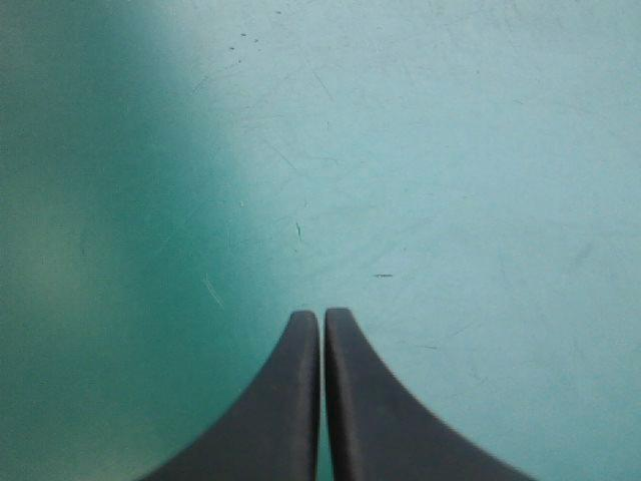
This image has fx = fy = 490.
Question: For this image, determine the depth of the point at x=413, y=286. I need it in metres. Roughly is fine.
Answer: Depth: 0.25 m.

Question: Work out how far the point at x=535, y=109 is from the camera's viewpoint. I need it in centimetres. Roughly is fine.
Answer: 29 cm from the camera.

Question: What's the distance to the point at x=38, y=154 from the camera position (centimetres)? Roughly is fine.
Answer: The point at x=38, y=154 sits about 30 cm away.

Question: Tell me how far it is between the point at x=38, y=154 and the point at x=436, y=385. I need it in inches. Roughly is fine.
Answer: approx 10 in

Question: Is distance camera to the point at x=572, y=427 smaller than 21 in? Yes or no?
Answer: Yes

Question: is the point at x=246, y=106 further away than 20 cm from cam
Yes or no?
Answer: Yes

